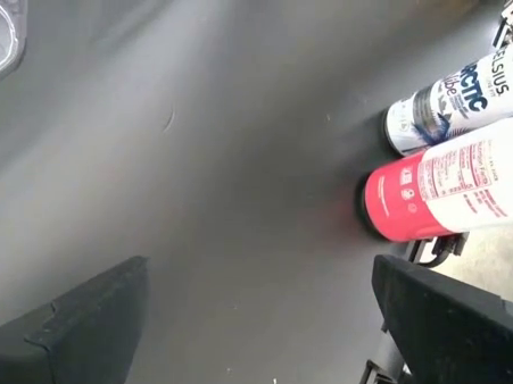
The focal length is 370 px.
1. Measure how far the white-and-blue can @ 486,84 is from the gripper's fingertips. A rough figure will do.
Approximately 246 millimeters
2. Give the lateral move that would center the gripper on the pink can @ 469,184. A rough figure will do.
Right: 138 millimeters
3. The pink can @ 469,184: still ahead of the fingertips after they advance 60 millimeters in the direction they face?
Yep
